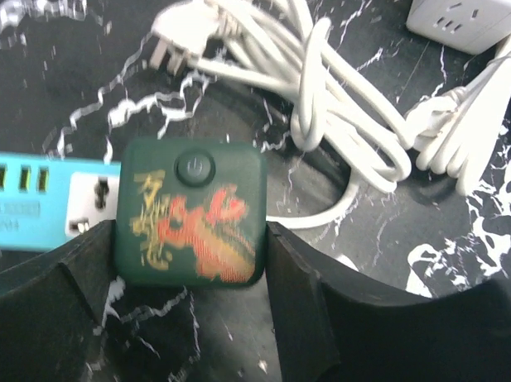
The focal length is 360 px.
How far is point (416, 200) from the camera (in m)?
0.238
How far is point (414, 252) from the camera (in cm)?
23.0
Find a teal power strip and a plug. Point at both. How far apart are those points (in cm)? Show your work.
Teal power strip: pixel (12, 200), depth ~ 18.8 cm
Plug: pixel (190, 26), depth ~ 21.1 cm
Offset in the image plane ~ 13.7 cm
Depth offset = 21.1 - 18.8 = 2.3 cm
Total distance = sqrt(offset in the image plane**2 + depth offset**2) = sqrt(13.7**2 + 2.3**2) = 13.9 cm
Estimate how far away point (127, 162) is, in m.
0.136
